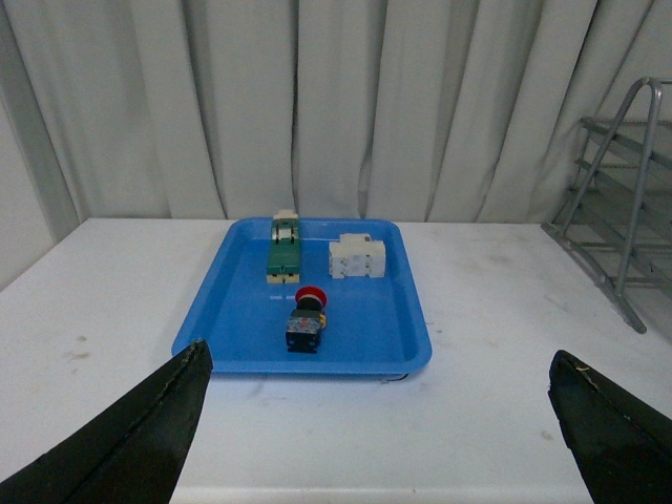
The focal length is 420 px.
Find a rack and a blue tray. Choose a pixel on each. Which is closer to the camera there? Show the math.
Rack: pixel (612, 181), depth ≈ 62.0 cm
Blue tray: pixel (374, 336), depth ≈ 49.9 cm
Comparison: 49.9 < 62.0
Closer: blue tray
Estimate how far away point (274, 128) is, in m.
0.643
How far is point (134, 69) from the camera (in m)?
0.599
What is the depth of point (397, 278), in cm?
56.8
